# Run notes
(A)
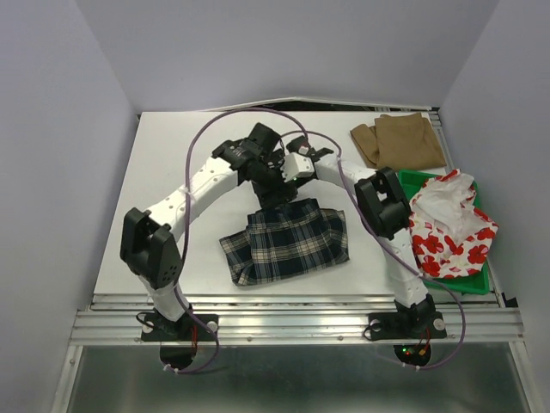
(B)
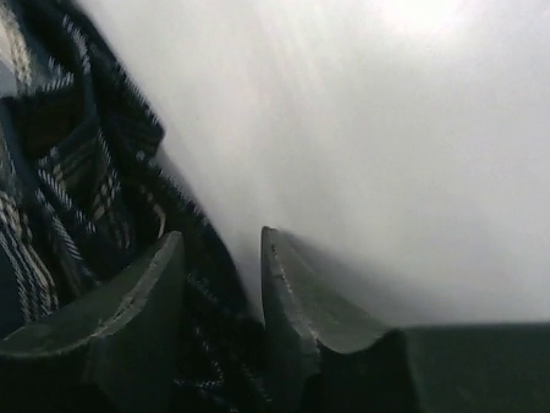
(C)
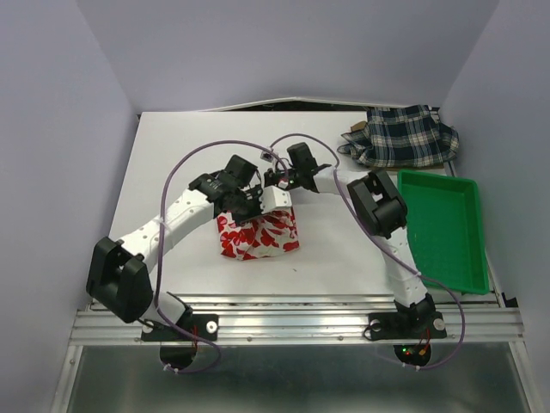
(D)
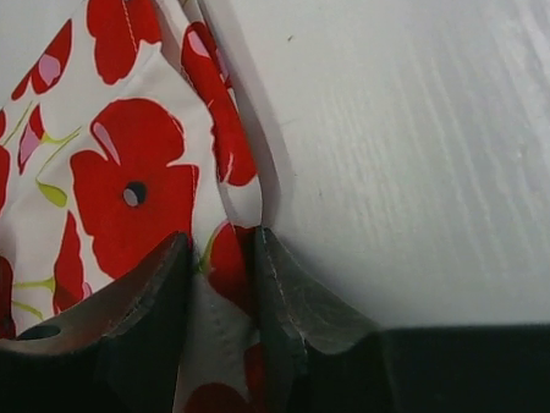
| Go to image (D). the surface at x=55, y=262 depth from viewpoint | 19.8 cm |
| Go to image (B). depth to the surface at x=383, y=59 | 11.5 cm |
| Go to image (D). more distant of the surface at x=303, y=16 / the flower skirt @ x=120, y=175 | The flower skirt @ x=120, y=175 |
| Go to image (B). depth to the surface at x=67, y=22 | 19.7 cm |
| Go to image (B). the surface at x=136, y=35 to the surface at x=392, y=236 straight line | 12.5 cm |
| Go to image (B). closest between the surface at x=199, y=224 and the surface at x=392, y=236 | The surface at x=392, y=236 |
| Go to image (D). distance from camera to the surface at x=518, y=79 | 10.9 cm |
